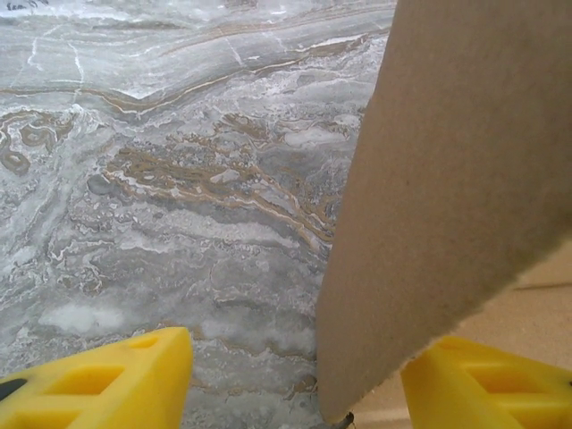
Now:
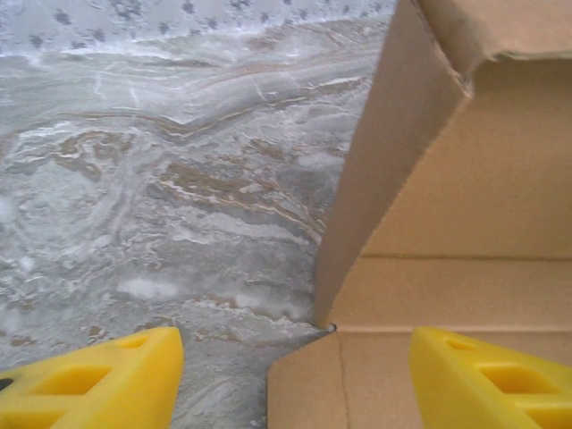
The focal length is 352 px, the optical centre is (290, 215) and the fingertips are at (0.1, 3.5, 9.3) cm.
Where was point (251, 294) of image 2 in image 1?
[223, 319]
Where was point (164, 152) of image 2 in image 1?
[115, 134]
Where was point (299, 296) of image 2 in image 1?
[288, 319]
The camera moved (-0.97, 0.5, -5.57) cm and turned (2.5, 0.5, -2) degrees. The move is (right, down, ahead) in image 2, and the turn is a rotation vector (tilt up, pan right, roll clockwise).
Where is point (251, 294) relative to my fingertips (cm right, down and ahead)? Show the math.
Same point in image 1: (223, 319)
Lens distortion: small
With the camera's turn undone = (223, 319) rotated by (-2.5, -0.5, 2) degrees = (215, 334)
Shift in y = 334 - 294 = 40 px
Pixels from centre = 334 - 215 = 119 px
Depth = (focal length × move down - pixels from centre × move ahead) / shift = (352 × 0.5 - 119 × (-5.57)) / 40 = (176 - (-662.83)) / 40 = 838.83 / 40 = 21.0 cm
Right of the camera = (x - centre x) × depth / focal length = (251 - 290) × 21.0 / 352 = -2.3 cm
Down from the camera = (y - centre y) × depth / focal length = (294 - 215) × 21.0 / 352 = 4.7 cm
From the fingertips = (right, down, depth) - fingertips = (-2.3, 4.7, 21.0) - (0.1, 3.5, 9.3) = (-2.4, 1.2, 11.7) cm
If I closed now, would that point be between the fingertips? no
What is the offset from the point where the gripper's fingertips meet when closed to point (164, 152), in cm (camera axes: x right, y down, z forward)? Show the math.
Same point in image 1: (115, 134)
Lens distortion: small
With the camera's turn undone = (115, 134) rotated by (-2.5, -0.5, 2) degrees = (115, 144)
Shift in x = 115 - 164 = -49 px
Pixels from centre = 115 - 290 = -175 px
Depth = (focal length × move right - pixels from centre × move ahead) / shift = (352 × (-0.97) - (-175) × (-5.57)) / (-49) = (-341.44 - 974.75) / (-49) = -1316.19 / (-49) = 26.9 cm
Right of the camera = (x - centre x) × depth / focal length = (164 - 290) × 26.9 / 352 = -9.6 cm
Down from the camera = (y - centre y) × depth / focal length = (152 - 215) × 26.9 / 352 = -4.8 cm
From the fingertips = (right, down, depth) - fingertips = (-9.6, -4.8, 26.9) - (0.1, 3.5, 9.3) = (-9.7, -8.3, 17.6) cm
If I closed now, would that point be between the fingertips? no
